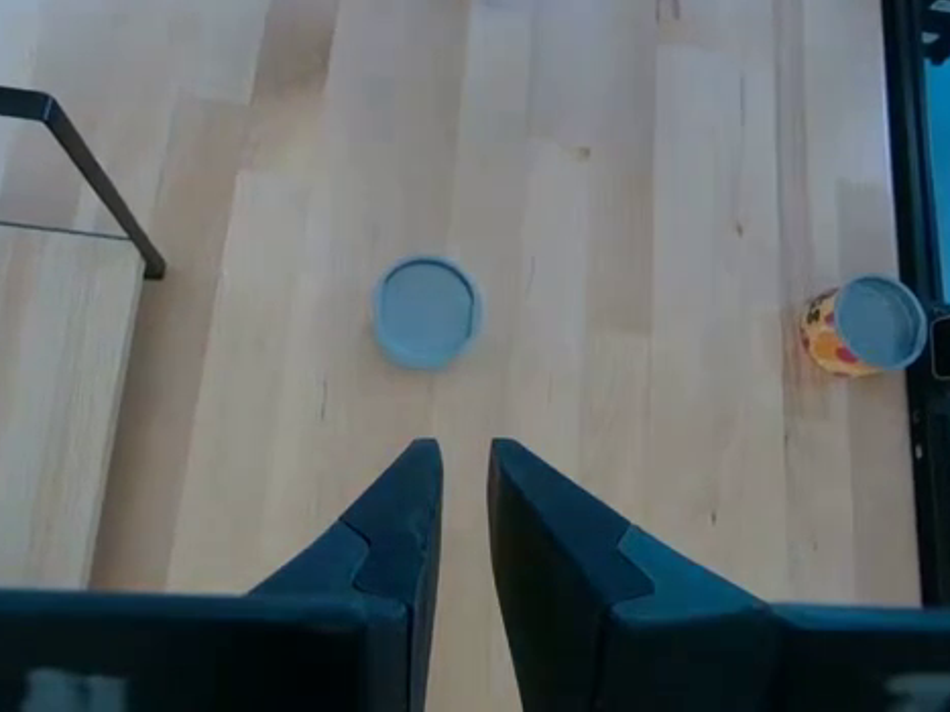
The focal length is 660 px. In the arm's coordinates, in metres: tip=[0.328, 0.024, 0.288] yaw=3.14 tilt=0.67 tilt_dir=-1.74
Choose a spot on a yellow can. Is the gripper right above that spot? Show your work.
Yellow can: at (863, 328)
Spot straight below the gripper: (356, 536)
Offset right in the picture ~ 0.326 m
Offset up in the picture ~ 0.129 m
Picture right, in the arm's axes = (cos(yaw), sin(yaw)) = (cos(3.14), sin(3.14)) = (-1.000, 0.002)
Picture up, in the arm's axes = (-sin(yaw), cos(yaw)) = (-0.002, -1.000)
Move = offset right * picture right + offset up * picture up = 0.326 * (-1.000, 0.002) + 0.129 * (-0.002, -1.000) = (-0.326, -0.128) m
Target = tip + move = (0.328, 0.024) + (-0.326, -0.128) = (0.002, -0.104) m
Distance to move = sqrt((-0.326)**2 + (-0.128)**2) = 0.350 m
Lined up (within 0.02 m)? 0.350 >= 0.02, so no
